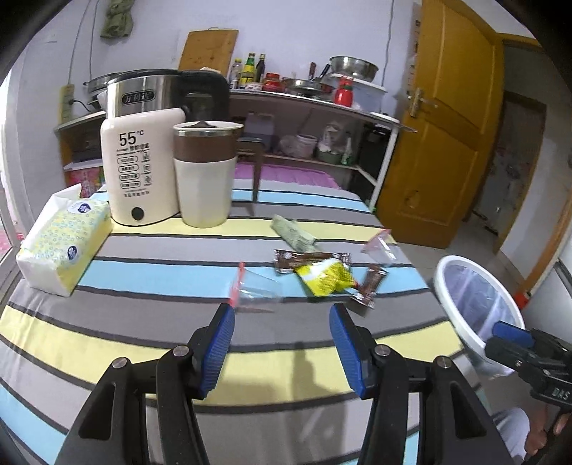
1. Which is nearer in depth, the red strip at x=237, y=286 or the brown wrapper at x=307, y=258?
red strip
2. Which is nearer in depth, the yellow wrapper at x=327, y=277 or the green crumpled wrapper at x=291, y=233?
yellow wrapper
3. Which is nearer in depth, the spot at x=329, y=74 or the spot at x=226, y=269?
spot at x=226, y=269
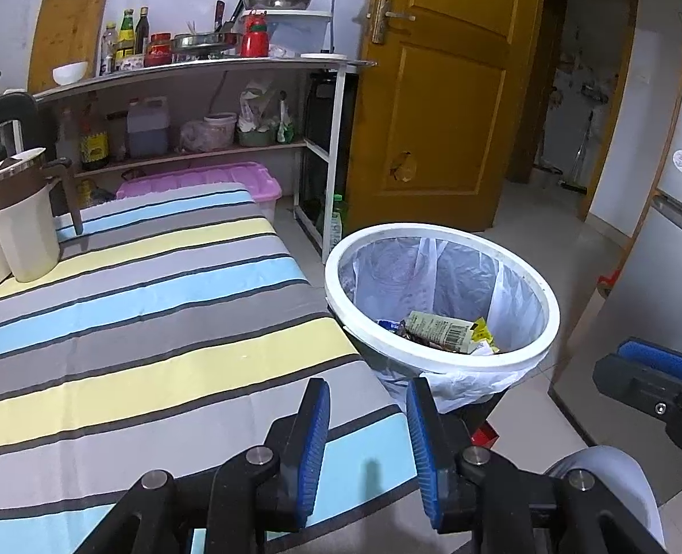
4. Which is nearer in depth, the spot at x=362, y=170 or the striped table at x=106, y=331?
striped table at x=106, y=331
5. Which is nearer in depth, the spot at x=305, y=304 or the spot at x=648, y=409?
spot at x=648, y=409
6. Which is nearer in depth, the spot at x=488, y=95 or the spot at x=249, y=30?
spot at x=249, y=30
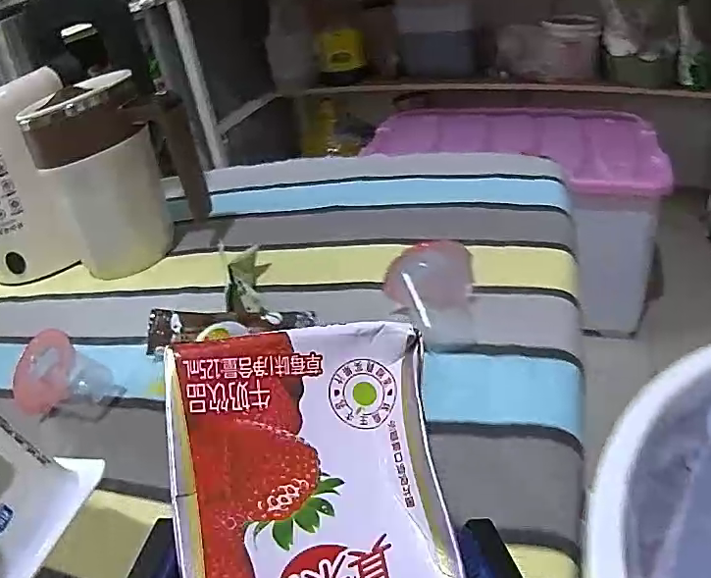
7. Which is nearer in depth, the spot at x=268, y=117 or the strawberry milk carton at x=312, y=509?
strawberry milk carton at x=312, y=509
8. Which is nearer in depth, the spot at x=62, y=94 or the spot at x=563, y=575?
spot at x=563, y=575
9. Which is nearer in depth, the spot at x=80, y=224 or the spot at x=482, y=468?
spot at x=482, y=468
